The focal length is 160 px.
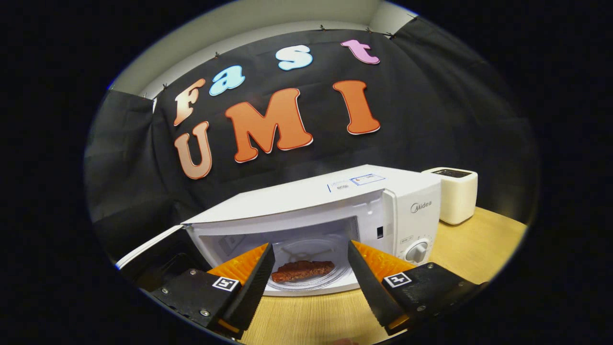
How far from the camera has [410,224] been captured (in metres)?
0.147

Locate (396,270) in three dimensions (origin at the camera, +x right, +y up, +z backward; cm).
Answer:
(6.3, -7.6, -7.5)

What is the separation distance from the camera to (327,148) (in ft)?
1.999

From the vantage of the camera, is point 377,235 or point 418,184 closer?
point 418,184

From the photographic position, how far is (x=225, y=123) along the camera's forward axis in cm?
61.2

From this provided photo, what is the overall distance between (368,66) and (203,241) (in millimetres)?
996

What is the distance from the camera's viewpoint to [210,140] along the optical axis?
622mm

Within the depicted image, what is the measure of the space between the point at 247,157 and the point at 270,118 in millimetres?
215

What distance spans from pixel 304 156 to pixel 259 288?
568 mm

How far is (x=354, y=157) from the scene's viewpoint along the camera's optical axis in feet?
1.996

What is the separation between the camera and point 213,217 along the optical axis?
21.3 centimetres

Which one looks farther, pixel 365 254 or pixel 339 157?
pixel 339 157

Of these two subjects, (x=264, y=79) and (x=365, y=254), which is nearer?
(x=365, y=254)

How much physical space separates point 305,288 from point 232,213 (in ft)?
0.709

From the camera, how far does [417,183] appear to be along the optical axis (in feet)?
0.506

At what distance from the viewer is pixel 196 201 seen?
0.661m

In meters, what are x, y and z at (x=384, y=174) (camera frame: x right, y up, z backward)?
(0.141, 0.004, -0.259)
